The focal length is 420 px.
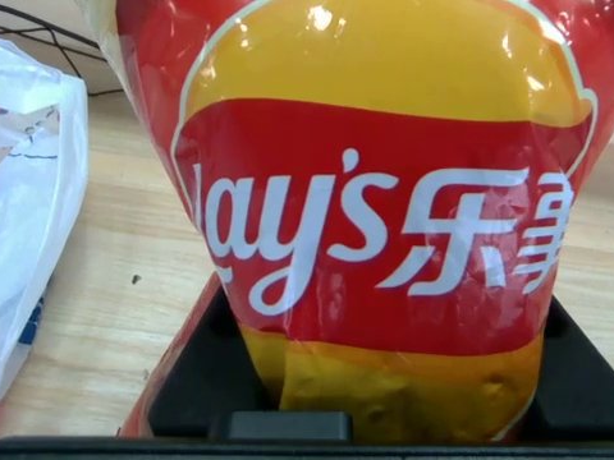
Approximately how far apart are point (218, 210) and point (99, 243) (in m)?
0.245

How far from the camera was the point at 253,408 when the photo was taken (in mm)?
70

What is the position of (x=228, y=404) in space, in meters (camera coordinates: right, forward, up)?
(-0.013, 0.071, -0.029)

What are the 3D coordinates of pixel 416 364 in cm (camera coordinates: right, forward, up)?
(1.7, 6.4, -2.1)

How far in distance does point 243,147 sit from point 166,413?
0.045 metres

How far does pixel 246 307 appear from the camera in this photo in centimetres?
7.0

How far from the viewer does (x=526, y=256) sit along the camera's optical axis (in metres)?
0.060

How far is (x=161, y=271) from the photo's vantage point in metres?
0.272

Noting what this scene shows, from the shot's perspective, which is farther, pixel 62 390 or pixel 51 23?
pixel 51 23

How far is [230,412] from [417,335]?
0.031m

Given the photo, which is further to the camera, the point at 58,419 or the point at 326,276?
the point at 58,419

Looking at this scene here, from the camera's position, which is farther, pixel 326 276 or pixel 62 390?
pixel 62 390

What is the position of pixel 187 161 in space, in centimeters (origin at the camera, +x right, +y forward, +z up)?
(-1.8, 6.7, 1.1)

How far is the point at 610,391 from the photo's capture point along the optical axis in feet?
0.224

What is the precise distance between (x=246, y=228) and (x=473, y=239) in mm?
34

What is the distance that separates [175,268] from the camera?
27.5 centimetres

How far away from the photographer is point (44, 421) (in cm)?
20.3

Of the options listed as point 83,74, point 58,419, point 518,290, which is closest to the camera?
point 518,290

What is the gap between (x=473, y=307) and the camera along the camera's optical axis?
6.2 cm

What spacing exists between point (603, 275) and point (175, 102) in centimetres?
36.3

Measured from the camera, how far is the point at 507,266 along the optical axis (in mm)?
60

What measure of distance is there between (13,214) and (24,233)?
0.045 feet

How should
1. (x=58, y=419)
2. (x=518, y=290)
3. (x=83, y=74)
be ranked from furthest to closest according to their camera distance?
(x=83, y=74) → (x=58, y=419) → (x=518, y=290)
